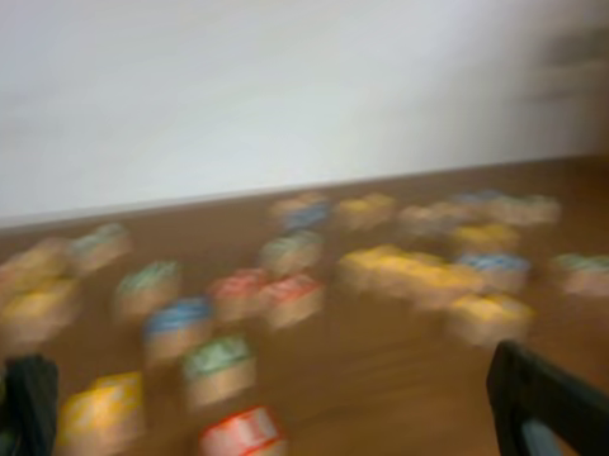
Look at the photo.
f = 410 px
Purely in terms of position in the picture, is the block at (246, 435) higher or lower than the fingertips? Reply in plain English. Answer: In the picture, the block at (246, 435) appears lower than the fingertips.
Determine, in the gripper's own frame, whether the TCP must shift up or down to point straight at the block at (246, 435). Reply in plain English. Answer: In the end effector's frame, pointing straight at the block at (246, 435) requires the gripper to move down.
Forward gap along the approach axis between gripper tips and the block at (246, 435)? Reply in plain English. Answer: Only counting the approach direction, the block at (246, 435) is forward of the fingertip plane by 12.5 centimetres.
